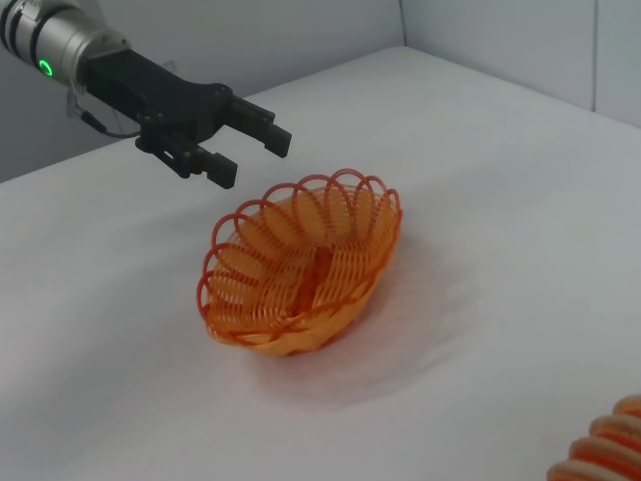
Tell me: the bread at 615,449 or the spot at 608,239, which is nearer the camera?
That would be the bread at 615,449.
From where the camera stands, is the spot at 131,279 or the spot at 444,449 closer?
Closer: the spot at 444,449
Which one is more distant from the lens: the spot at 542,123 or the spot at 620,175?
The spot at 542,123 is deeper.
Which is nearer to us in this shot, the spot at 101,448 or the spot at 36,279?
That's the spot at 101,448.
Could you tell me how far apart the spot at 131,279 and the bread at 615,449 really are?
Roughly 39.3 cm.
